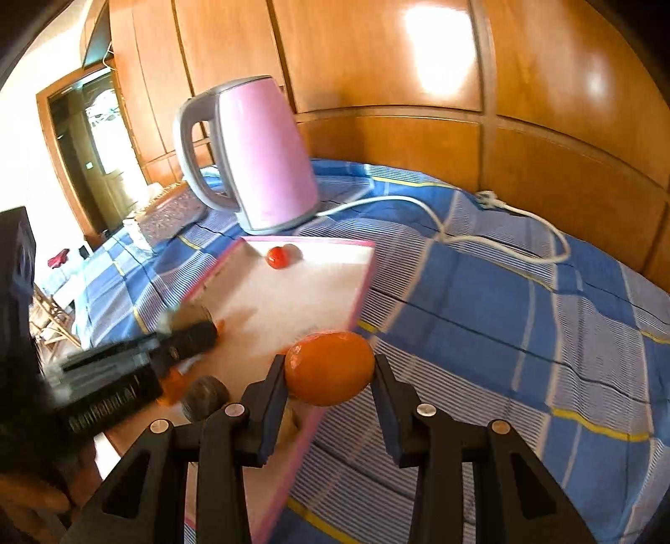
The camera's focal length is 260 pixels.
Relative to the camera, the spot at pixel (216, 256) sits at a depth of 372mm.
Between the spot at pixel (405, 385) and the spot at pixel (372, 310), the one more in the foreground is the spot at pixel (405, 385).
The z-distance from the camera to the spot at pixel (238, 449) is 63mm.
The spot at pixel (215, 203) lies at a distance from the orange fruit seen at (329, 368) of about 318mm.
Comparing the orange fruit seen at (329, 368) with the spot at pixel (212, 278), the nearer to the camera is the orange fruit seen at (329, 368).
